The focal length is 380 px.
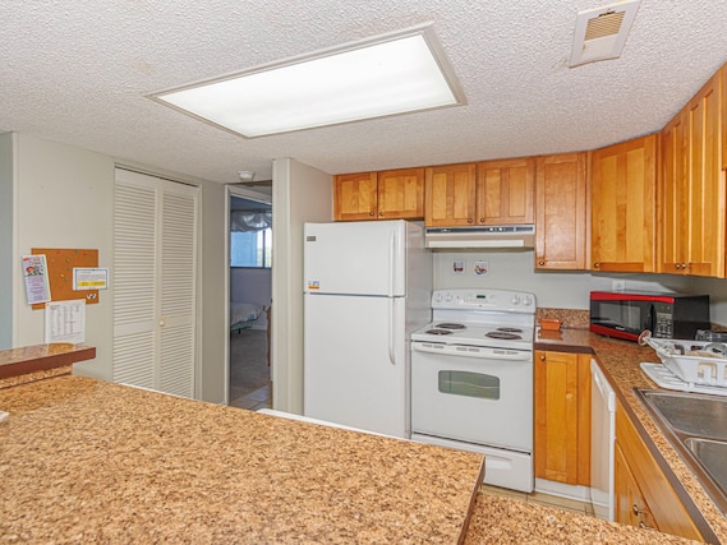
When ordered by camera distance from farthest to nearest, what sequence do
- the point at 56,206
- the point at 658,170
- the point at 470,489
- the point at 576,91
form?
the point at 56,206 > the point at 658,170 > the point at 576,91 > the point at 470,489

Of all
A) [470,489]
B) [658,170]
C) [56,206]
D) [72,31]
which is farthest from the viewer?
[56,206]

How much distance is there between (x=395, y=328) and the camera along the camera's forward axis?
2.49 metres

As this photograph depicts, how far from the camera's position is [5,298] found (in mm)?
2189

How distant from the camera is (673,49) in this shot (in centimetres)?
120

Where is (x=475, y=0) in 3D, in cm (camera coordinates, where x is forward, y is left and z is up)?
(102, -31, 74)

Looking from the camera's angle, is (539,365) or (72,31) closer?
(72,31)

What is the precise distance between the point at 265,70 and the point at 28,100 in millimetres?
1134

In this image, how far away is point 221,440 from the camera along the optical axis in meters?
0.96

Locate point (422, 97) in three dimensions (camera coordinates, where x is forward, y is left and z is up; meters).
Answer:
(1.65, -0.26, 0.77)

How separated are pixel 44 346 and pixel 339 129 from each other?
5.46 ft

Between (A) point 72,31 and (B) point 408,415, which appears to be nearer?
(A) point 72,31

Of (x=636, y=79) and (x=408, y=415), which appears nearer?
(x=636, y=79)

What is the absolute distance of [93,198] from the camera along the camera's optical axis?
2.53m

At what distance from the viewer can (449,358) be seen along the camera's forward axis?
2494 mm

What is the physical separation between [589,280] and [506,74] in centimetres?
196

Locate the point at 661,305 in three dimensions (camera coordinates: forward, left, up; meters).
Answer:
(2.04, -1.67, -0.19)

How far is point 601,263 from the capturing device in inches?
91.4

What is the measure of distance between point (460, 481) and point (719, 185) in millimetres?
1425

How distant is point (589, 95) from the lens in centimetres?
156

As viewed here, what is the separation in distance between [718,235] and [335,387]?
7.19 ft

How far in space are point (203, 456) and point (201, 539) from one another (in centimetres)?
28

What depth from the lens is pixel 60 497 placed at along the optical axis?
2.45ft
